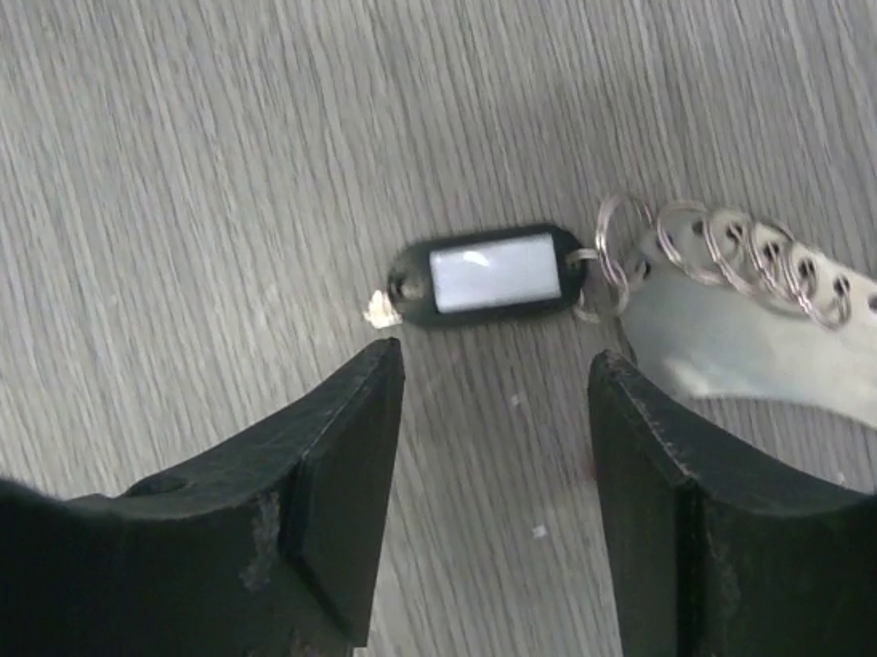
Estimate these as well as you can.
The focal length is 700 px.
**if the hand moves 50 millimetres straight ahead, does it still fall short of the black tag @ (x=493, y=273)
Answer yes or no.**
no

